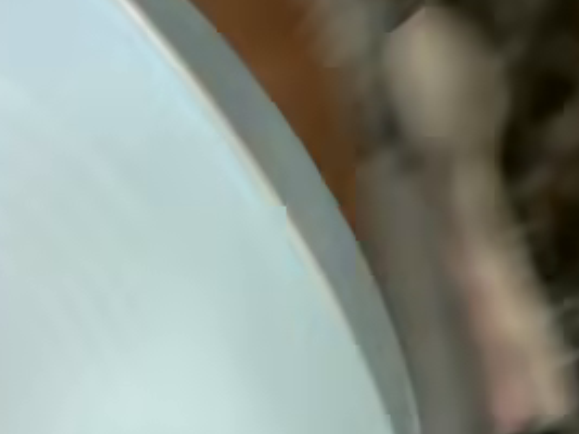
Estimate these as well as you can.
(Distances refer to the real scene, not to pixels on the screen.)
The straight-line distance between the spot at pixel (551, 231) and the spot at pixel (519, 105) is 2.0 inches.
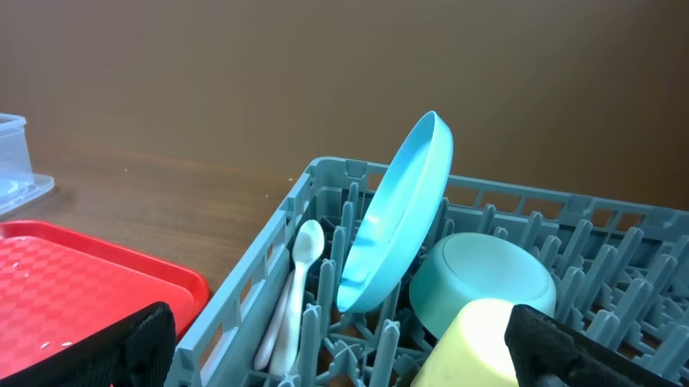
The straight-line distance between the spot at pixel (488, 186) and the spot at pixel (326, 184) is 8.2 inches.
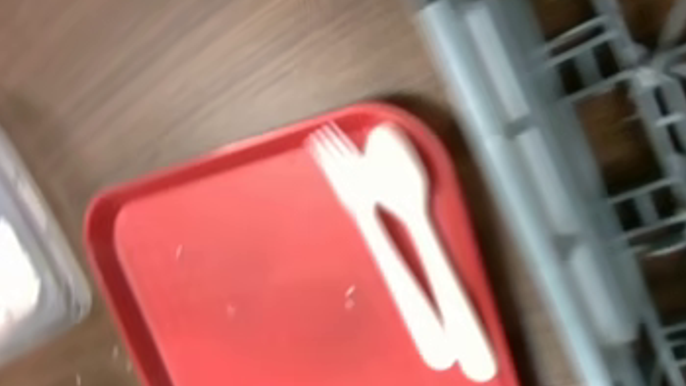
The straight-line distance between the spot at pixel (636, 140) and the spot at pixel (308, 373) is 10.3 inches.
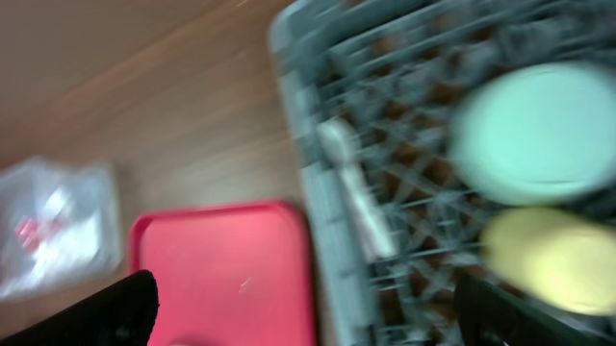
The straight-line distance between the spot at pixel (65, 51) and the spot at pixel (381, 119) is 20.7 inches.
